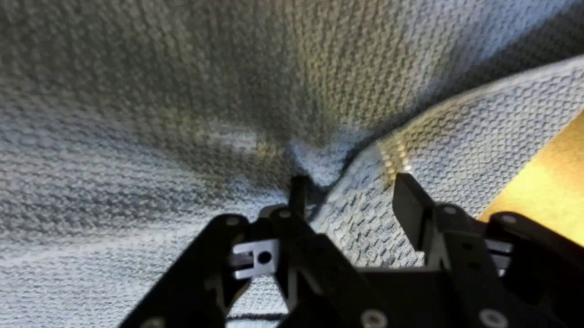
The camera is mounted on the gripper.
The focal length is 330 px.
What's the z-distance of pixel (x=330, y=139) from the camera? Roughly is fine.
6 inches

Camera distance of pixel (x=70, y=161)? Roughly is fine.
5 inches

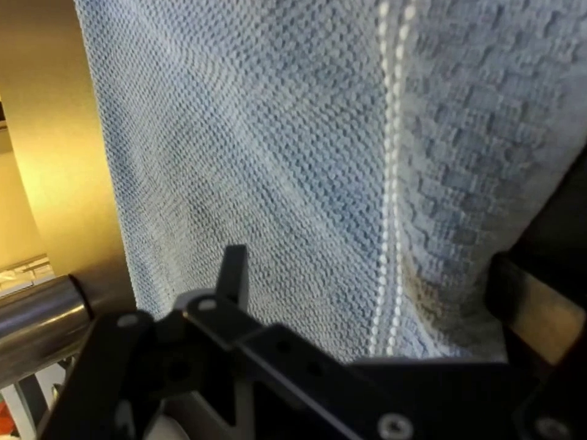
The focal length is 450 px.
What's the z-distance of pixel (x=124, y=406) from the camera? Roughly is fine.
3 inches

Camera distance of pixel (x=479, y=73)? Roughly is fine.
5 inches

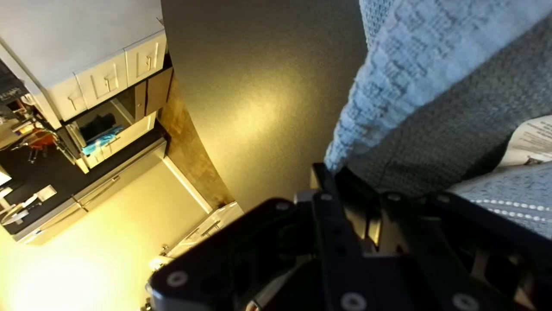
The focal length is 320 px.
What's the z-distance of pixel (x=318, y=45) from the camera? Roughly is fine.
13 inches

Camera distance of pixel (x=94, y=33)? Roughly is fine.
73 inches

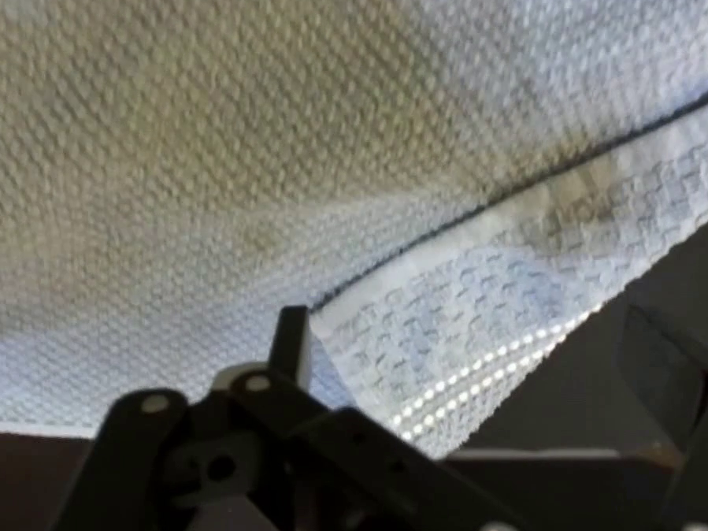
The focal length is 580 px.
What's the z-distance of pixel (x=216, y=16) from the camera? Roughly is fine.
6 inches

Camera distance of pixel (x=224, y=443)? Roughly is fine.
4 inches

